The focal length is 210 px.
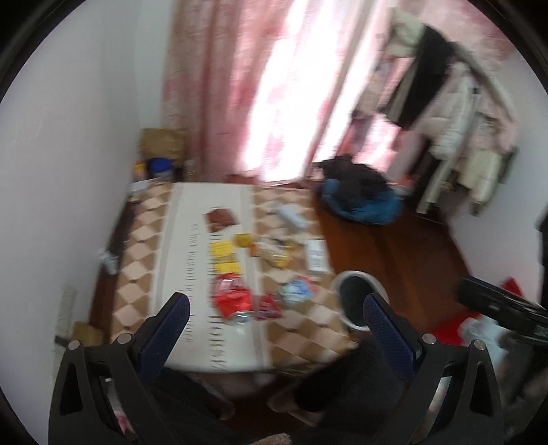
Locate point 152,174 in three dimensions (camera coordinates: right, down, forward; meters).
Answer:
(-0.695, -0.323, 1.007)

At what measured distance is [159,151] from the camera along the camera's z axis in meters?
1.00

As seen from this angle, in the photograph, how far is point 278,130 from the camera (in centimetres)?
102.9

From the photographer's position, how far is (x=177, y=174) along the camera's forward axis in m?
1.11

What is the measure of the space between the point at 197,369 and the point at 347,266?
37.25 inches

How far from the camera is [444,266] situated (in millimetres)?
1296

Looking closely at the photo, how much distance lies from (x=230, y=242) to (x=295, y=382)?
0.52m

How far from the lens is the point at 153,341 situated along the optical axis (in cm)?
6.7

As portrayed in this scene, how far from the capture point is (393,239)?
4.340 ft

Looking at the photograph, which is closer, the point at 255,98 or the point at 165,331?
the point at 165,331

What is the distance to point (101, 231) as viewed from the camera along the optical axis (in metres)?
0.68

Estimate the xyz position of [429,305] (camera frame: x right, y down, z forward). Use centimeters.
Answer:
(99.4, 47.9, 103.6)

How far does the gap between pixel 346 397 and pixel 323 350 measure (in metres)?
0.13

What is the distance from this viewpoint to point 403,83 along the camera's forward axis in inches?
27.87

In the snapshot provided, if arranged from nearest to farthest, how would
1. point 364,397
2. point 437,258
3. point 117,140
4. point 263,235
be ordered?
1. point 364,397
2. point 263,235
3. point 117,140
4. point 437,258

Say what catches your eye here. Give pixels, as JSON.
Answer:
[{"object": "clothes rack", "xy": [456, 113]}]

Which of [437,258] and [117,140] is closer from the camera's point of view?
[117,140]

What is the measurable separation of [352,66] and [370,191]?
28.43 inches
